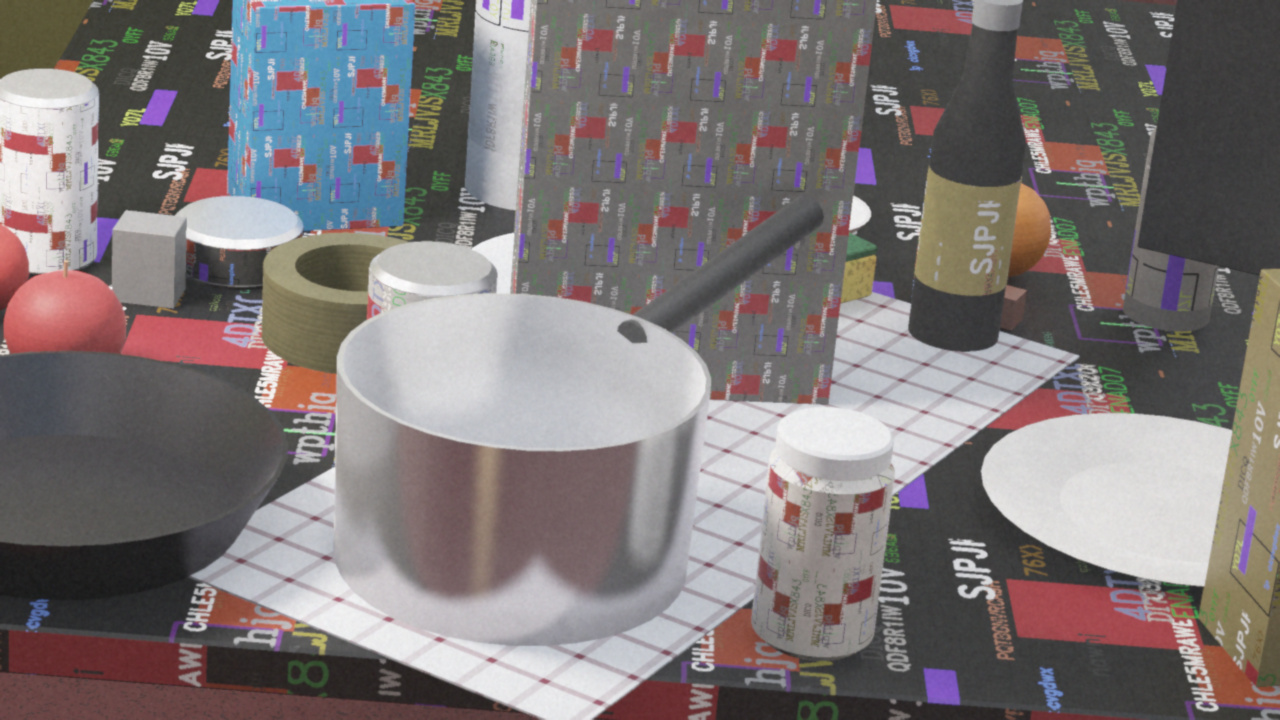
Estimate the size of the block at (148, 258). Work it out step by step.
Actual span: about 5.9 cm
Endpoints: (147, 305), (150, 213)
Span in pixels = sqrt((150 - 147)^2 + (305 - 213)^2) = 92 px
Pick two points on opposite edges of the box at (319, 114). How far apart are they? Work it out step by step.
Actual span: about 12.1 cm
Endpoints: (230, 111), (408, 117)
Span in pixels = sqrt((408 - 230)^2 + (117 - 111)^2) = 178 px
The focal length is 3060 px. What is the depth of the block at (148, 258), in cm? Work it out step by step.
Distance = focal length * actual span / span in pixels = 3060 * 5.9 / 92 = 196.2 cm
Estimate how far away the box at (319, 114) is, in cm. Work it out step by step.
Distance = focal length * actual span / span in pixels = 3060 * 12.1 / 178 = 208.0 cm
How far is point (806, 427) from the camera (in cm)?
158.2
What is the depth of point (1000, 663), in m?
1.621
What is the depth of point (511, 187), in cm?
215.0
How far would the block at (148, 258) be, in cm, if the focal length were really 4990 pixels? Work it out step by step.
Distance = focal length * actual span / span in pixels = 4990 * 5.9 / 92 = 320.0 cm
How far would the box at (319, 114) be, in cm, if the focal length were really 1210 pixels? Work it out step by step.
Distance = focal length * actual span / span in pixels = 1210 * 12.1 / 178 = 82.3 cm
